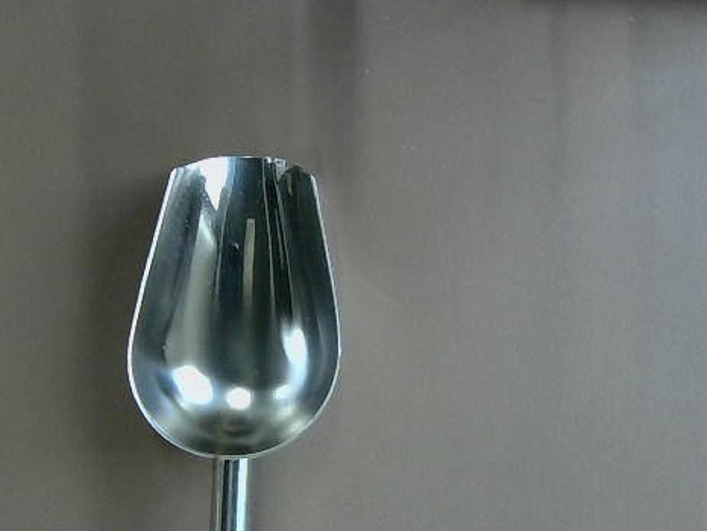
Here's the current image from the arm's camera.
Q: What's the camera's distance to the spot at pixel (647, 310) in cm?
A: approximately 35.7 centimeters
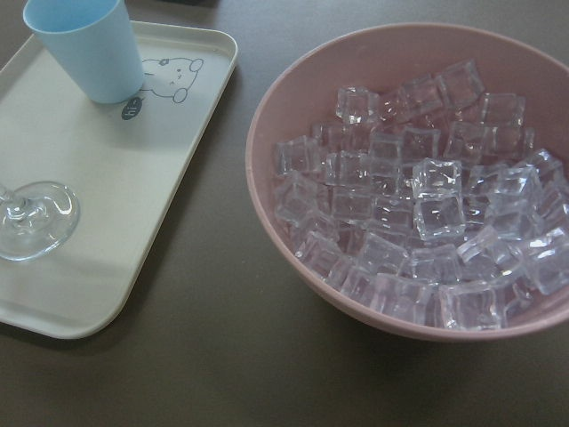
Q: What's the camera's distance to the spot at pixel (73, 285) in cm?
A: approximately 29.1 centimeters
